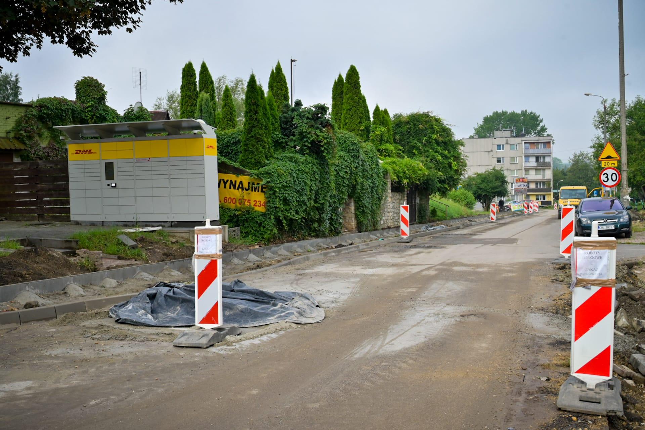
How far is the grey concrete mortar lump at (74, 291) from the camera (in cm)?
956.2
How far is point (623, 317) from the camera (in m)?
7.434
